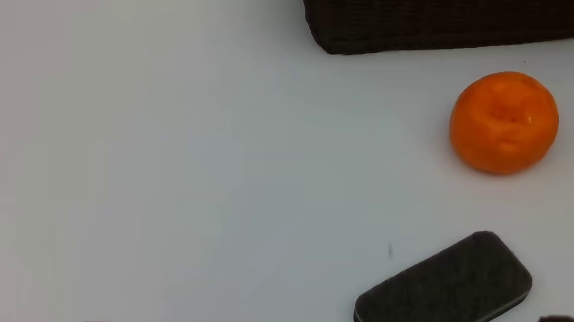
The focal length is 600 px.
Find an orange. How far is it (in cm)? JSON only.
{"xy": [504, 122], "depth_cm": 42.0}
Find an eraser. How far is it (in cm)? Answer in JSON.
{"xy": [444, 297], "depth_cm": 37.9}
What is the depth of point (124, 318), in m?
0.388
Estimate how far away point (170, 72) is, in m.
0.510
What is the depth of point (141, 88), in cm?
50.0
